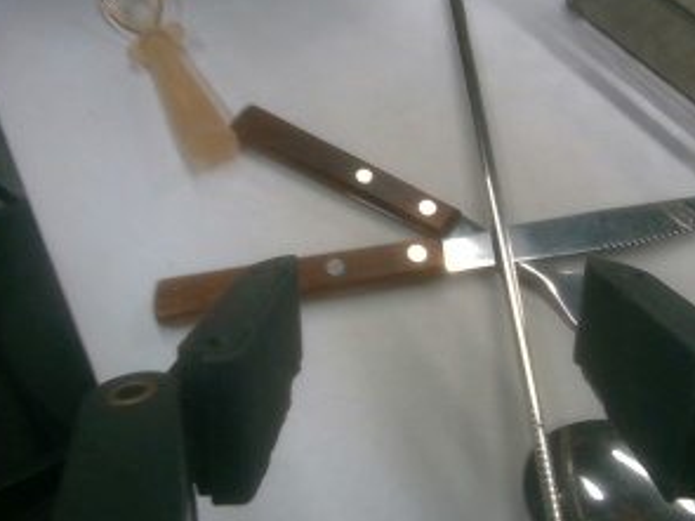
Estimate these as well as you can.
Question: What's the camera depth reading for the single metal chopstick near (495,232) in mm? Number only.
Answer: 173

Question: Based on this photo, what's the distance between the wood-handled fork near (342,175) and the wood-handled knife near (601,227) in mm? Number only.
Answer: 93

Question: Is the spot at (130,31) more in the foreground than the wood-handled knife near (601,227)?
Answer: no

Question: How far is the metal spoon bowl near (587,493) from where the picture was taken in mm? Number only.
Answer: 136

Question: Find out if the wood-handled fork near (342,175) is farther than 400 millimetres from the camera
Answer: no

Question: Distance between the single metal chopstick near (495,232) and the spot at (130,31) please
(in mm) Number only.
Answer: 199

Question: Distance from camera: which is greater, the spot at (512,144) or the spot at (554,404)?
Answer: spot at (512,144)

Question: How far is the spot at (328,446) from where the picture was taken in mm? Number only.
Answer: 156

